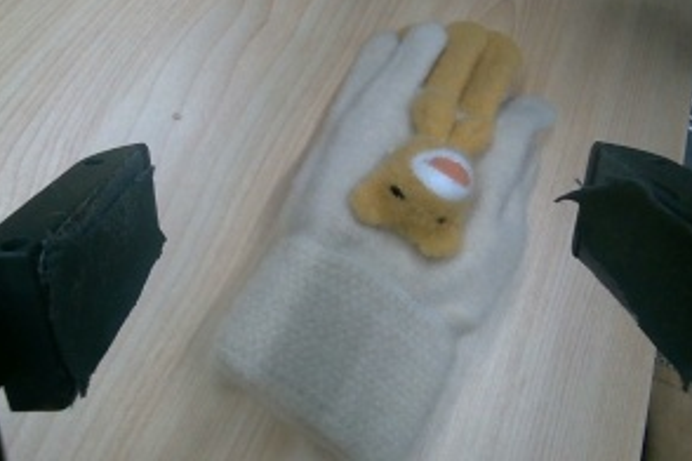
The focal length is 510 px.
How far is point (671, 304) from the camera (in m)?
0.07
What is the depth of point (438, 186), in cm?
16.7
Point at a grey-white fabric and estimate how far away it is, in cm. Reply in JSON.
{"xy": [354, 313], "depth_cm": 18.7}
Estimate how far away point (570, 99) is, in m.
0.27
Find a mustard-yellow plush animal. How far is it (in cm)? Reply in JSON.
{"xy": [413, 196], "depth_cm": 17.0}
